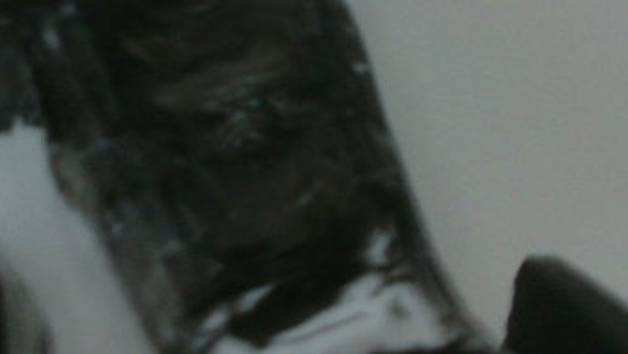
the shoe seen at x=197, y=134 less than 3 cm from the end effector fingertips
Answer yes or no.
no
